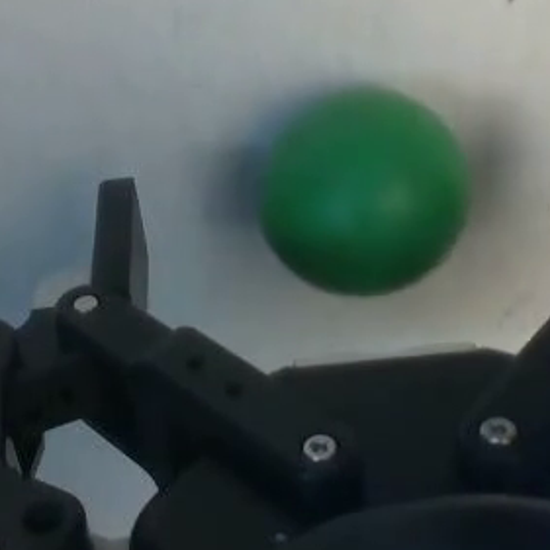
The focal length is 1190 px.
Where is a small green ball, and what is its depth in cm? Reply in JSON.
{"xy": [363, 188], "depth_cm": 23.2}
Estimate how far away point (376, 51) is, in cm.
25.5
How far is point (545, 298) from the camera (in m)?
0.30
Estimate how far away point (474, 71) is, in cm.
25.8
